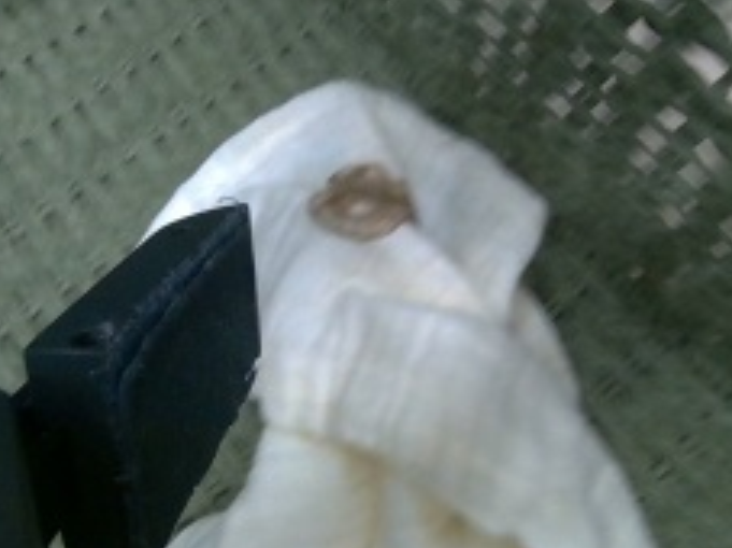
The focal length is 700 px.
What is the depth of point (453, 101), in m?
0.22
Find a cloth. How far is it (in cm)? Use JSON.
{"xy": [414, 359], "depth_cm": 16.6}
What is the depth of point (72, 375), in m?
0.06
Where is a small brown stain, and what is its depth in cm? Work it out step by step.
Pixel: (359, 201)
Opposite edges: (320, 225), (400, 184)
Size in pixels = sqrt((400 - 320)^2 + (225 - 184)^2) = 90 px
Real size ≈ 2.6 cm
Distance = focal length * real size / size in pixels = 700 * 2.6 / 90 = 20.2 cm
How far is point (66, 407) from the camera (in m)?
0.06
